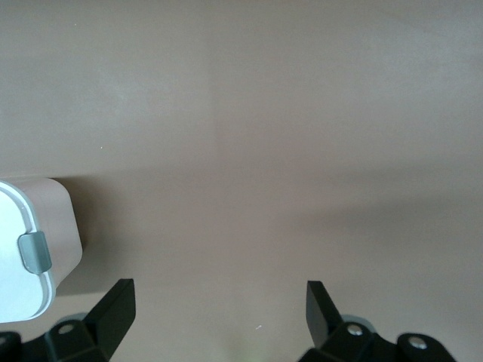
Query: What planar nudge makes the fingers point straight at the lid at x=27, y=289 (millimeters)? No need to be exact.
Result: 322 left, then 140 down
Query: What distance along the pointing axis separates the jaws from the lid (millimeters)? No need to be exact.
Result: 274
